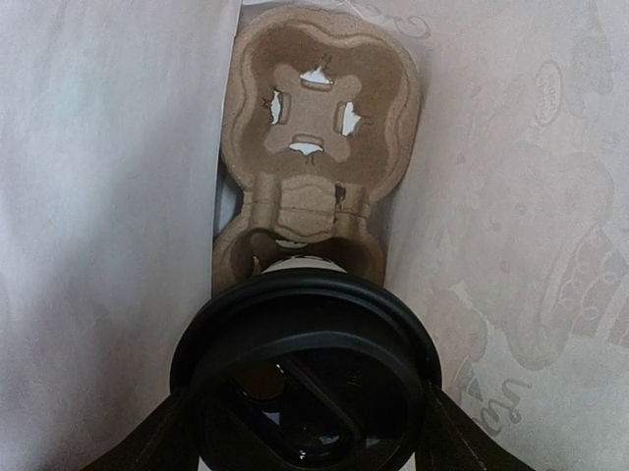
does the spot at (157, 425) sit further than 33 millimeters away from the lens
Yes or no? Yes
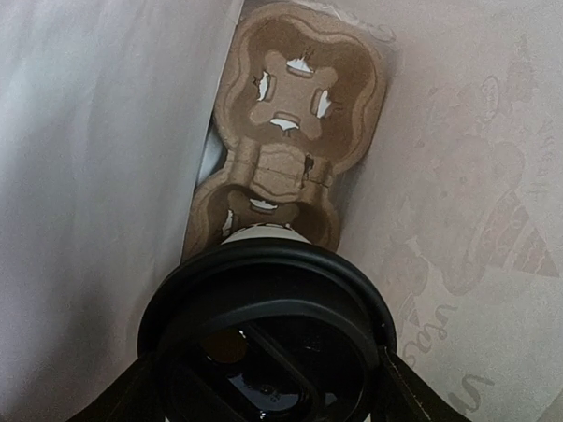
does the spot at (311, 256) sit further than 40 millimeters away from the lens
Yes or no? Yes
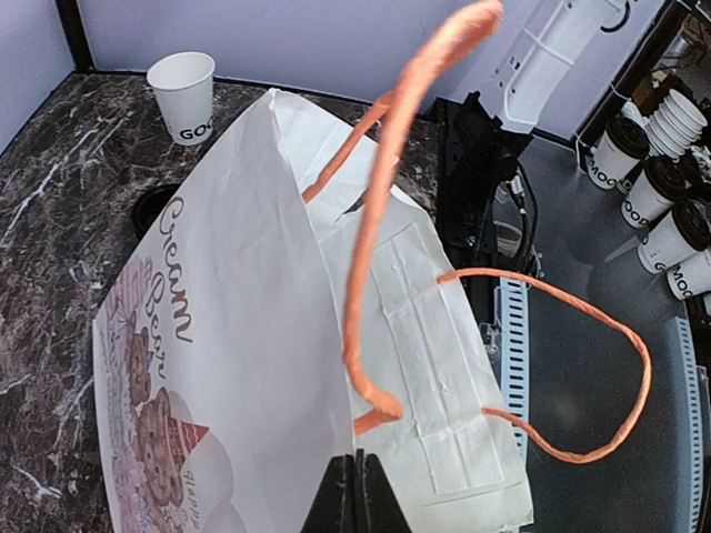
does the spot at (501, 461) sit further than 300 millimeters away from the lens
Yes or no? No
